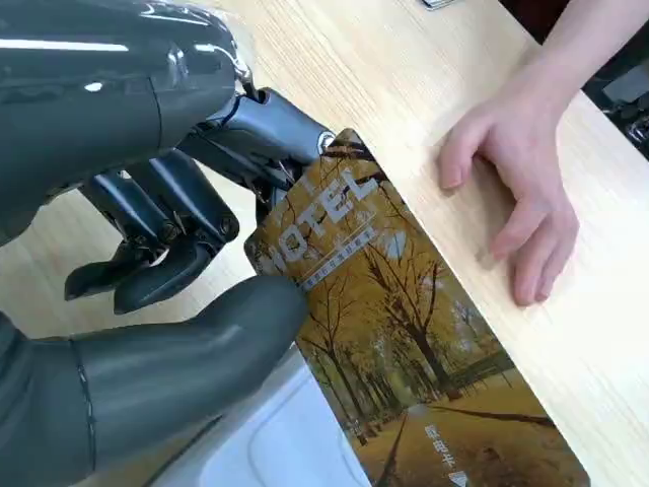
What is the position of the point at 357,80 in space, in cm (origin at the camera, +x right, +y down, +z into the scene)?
(2.2, -11.2, 29.9)

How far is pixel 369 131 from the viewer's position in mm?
283

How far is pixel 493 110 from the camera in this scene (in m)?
0.312

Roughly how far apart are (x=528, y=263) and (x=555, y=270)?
2.4 centimetres

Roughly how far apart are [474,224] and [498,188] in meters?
0.051

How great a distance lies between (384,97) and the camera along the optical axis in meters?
0.307

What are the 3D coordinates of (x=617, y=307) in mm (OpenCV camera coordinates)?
(216, 48, 330)

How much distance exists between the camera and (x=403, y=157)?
28.8cm

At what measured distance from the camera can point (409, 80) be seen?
330 mm

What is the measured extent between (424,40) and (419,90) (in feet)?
0.216

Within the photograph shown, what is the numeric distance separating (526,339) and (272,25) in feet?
0.835

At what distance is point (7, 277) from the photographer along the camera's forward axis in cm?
15.9

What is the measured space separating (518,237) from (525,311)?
4.8 centimetres

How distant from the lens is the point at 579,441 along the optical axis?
250mm

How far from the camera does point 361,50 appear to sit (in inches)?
12.53

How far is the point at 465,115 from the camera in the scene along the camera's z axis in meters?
0.319

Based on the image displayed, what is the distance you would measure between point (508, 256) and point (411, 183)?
8.2 cm

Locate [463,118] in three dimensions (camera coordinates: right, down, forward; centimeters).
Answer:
(9.9, -8.9, 31.5)
